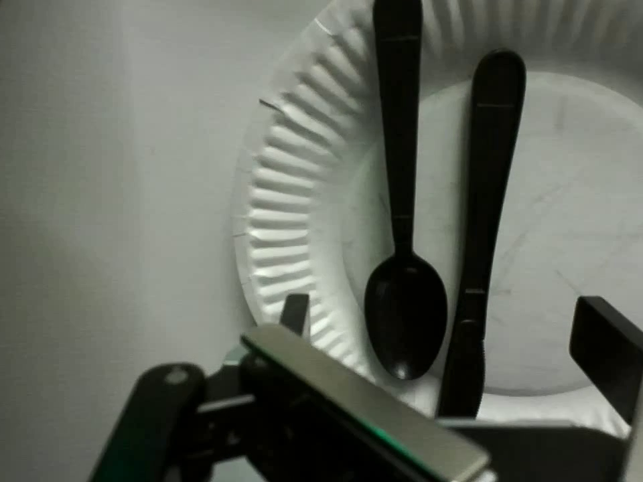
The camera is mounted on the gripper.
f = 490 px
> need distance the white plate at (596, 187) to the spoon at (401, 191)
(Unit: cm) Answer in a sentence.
Measured in 3D, the distance from the white plate at (596, 187) to the spoon at (401, 191) is 7.5 centimetres.
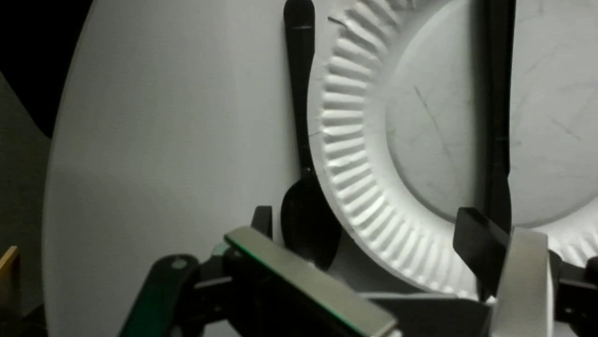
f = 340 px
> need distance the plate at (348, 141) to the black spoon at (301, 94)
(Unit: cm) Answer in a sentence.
Measured in 3D, the distance from the plate at (348, 141) to the black spoon at (301, 94) is 3.8 centimetres.
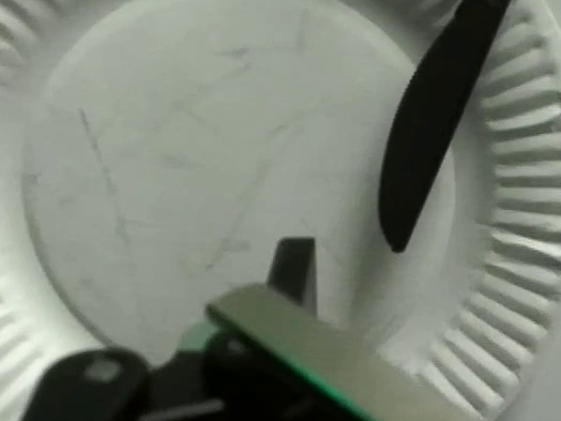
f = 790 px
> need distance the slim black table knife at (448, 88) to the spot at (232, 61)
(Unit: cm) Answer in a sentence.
Measured in 3D, the distance from the slim black table knife at (448, 88) to the spot at (232, 61) is 6.9 centimetres.
